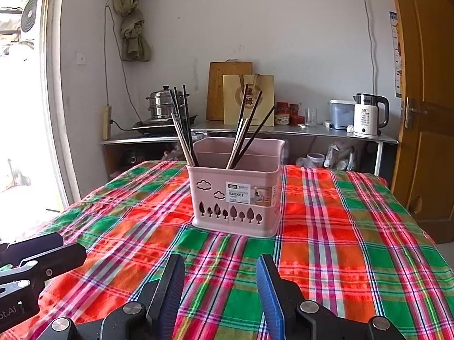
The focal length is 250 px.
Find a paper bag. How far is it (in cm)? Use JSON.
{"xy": [234, 85], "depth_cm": 134.2}
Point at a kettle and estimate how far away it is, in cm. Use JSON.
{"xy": [366, 124], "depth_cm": 107.7}
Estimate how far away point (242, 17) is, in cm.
137.5
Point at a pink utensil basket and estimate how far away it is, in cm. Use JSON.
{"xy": [238, 201], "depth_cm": 37.6}
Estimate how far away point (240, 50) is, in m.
1.492
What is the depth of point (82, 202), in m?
0.526
